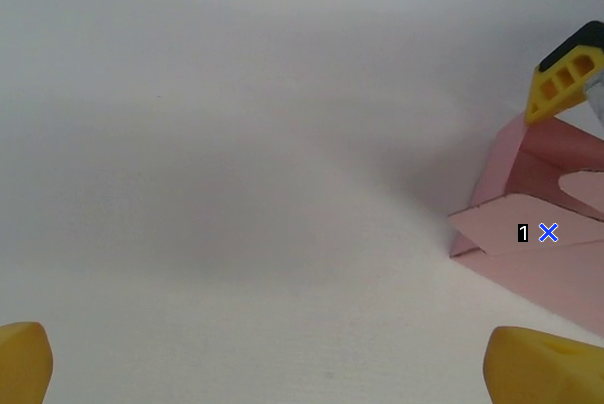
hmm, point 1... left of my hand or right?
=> right
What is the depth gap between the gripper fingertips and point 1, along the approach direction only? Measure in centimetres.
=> 11.7 cm
